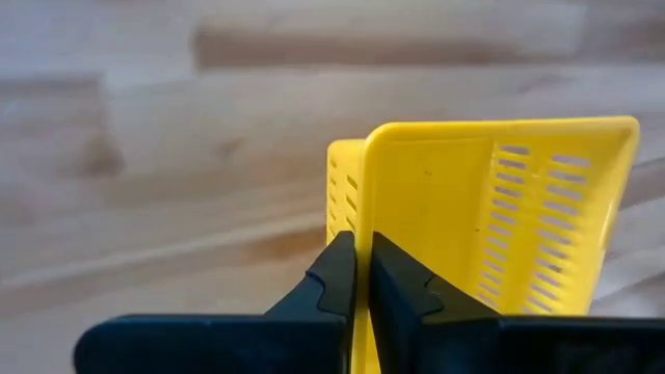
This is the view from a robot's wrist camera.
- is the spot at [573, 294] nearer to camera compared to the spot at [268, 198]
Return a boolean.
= True
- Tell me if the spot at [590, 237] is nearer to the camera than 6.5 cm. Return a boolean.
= False
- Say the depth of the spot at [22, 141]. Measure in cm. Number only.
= 14
